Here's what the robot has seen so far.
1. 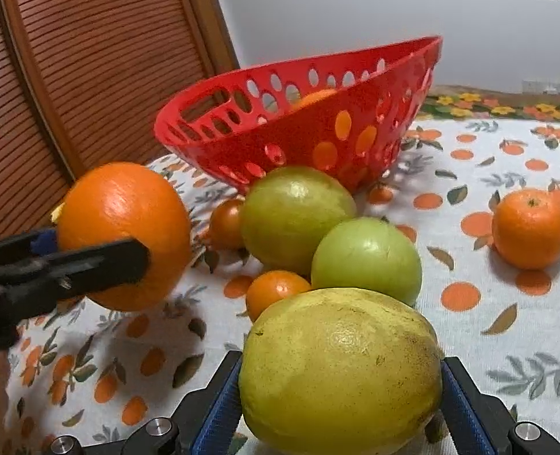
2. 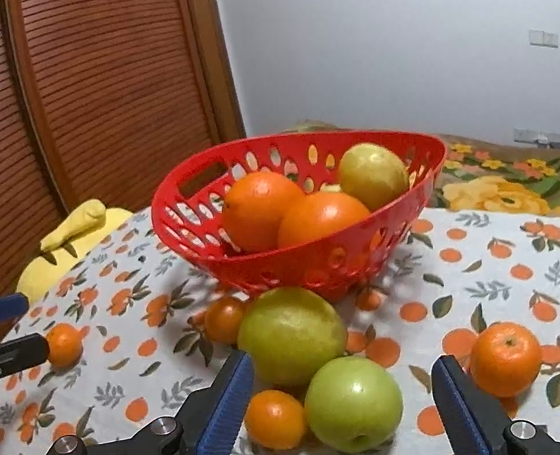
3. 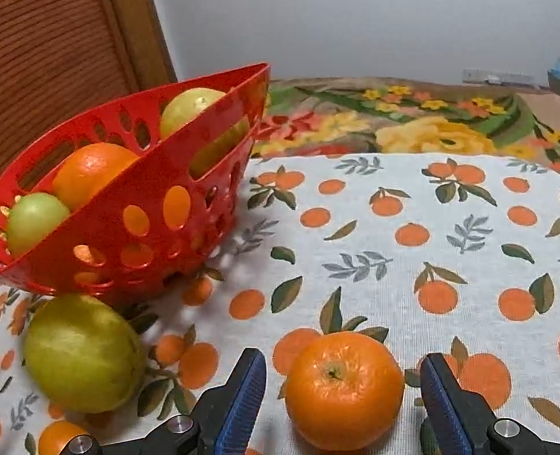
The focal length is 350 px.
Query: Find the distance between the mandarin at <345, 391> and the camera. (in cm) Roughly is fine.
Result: It's 11 centimeters away.
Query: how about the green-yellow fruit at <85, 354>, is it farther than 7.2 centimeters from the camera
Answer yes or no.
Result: Yes
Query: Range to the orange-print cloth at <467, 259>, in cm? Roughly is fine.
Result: It's roughly 18 centimeters from the lens.
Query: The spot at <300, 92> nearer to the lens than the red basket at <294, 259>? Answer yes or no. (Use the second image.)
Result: No
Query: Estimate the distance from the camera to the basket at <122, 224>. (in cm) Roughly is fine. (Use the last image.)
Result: About 14 centimeters from the camera.
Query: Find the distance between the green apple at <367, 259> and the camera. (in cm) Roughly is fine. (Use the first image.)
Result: 14 centimeters or so.
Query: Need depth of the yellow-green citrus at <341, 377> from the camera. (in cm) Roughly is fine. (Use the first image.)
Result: I'd estimate 8 centimeters.
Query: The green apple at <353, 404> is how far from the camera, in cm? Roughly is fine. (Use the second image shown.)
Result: It's 15 centimeters away.
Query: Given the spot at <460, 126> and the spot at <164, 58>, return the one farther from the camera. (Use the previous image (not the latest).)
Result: My answer is the spot at <460, 126>.
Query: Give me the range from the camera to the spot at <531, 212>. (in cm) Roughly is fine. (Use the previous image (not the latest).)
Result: Around 76 centimeters.
